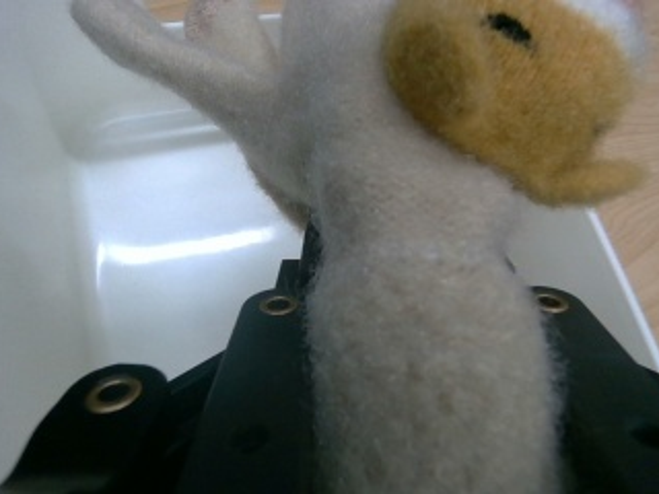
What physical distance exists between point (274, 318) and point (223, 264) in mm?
156

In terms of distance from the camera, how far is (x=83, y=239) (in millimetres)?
225

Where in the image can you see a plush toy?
[435, 309]

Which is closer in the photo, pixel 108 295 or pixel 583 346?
pixel 583 346

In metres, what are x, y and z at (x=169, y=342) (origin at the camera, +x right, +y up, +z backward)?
(-0.075, -0.045, -0.215)

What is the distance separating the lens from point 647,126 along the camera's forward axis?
1.014ft

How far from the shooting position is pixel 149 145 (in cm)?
24.8

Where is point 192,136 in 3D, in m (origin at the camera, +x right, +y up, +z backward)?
(-0.075, 0.061, -0.252)

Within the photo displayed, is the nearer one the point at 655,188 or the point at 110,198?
the point at 110,198

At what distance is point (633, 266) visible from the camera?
0.265 meters

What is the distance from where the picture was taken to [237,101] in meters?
0.099

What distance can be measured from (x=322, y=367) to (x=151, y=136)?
8.69 inches

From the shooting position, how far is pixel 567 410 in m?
0.059

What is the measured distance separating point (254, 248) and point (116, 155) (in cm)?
8.9

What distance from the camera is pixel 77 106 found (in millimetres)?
235

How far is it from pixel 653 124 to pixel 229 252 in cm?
31.3

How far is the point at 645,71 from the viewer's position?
0.329 m

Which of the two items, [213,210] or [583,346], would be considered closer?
[583,346]
